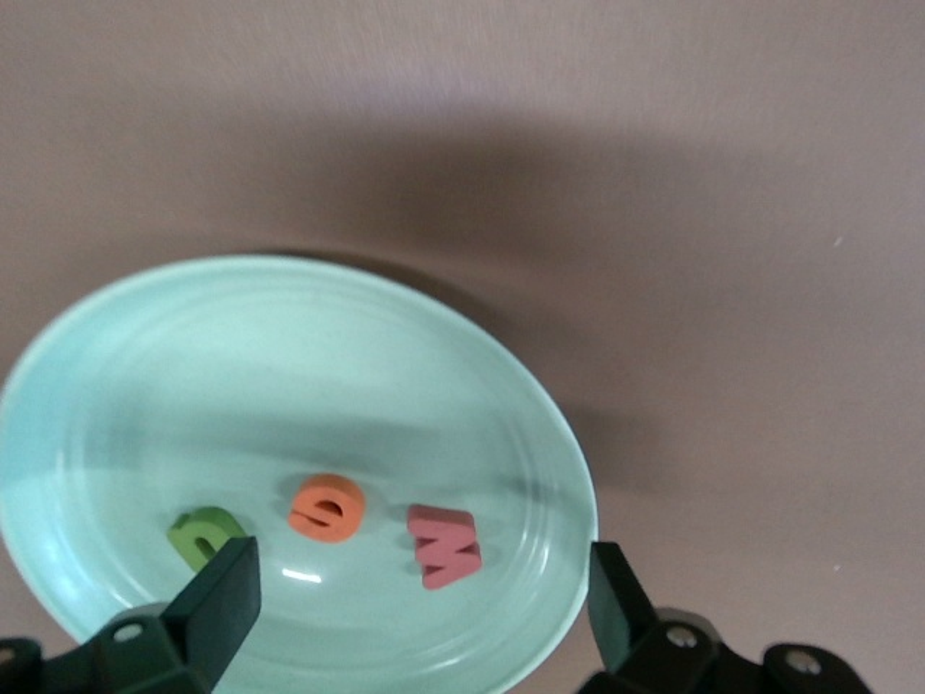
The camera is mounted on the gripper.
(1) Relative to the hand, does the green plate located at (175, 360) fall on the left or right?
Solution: left
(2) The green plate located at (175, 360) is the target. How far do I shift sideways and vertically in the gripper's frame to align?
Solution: 0.083 m left; 0.054 m up
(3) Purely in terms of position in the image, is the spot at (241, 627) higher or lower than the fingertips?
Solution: lower
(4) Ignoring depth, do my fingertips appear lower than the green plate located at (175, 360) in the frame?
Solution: yes
